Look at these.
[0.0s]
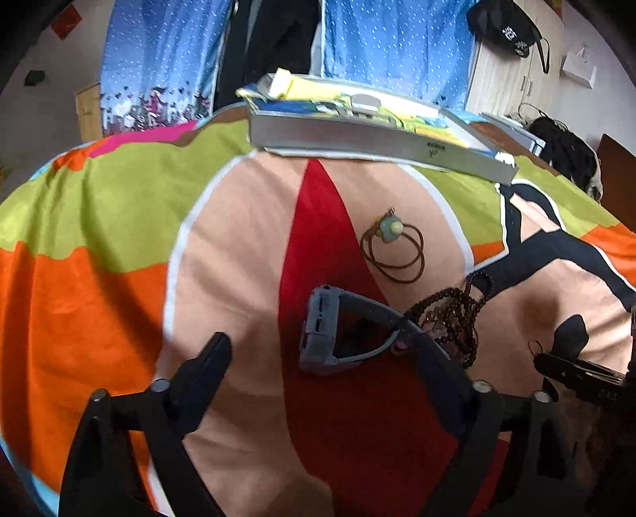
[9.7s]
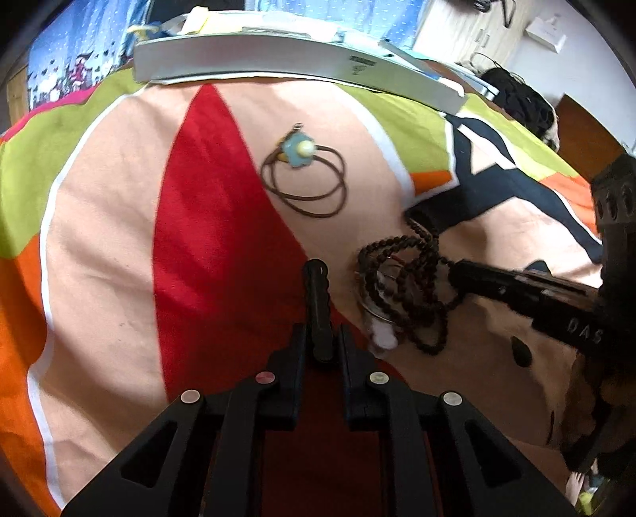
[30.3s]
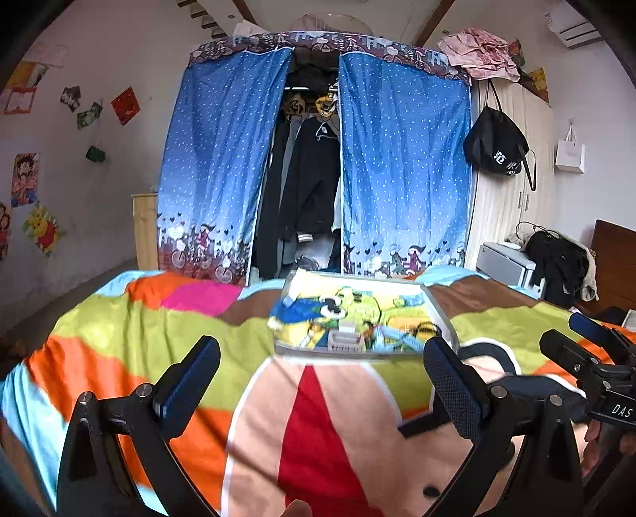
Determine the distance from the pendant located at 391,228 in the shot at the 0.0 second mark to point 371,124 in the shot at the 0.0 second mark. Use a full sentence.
The estimated distance from point 371,124 in the shot at the 0.0 second mark to the pendant located at 391,228 in the shot at the 0.0 second mark is 9.5 cm.

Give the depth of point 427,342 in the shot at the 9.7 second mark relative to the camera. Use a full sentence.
The distance from the camera to point 427,342 in the shot at the 9.7 second mark is 13.2 cm.

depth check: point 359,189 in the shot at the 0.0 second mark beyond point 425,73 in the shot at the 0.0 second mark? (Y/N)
N

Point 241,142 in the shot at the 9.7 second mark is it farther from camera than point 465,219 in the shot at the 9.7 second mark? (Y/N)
N

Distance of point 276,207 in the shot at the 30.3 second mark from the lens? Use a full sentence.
Point 276,207 in the shot at the 30.3 second mark has a depth from the camera of 110.7 cm.

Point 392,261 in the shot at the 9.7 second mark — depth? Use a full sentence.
The distance between the lens and point 392,261 in the shot at the 9.7 second mark is 15.8 cm.

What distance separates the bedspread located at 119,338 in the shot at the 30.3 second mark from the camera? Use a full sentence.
The z-distance from the camera to the bedspread located at 119,338 in the shot at the 30.3 second mark is 37.1 cm.

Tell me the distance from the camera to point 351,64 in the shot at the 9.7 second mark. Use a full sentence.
The camera sees point 351,64 in the shot at the 9.7 second mark at a depth of 14.9 cm.

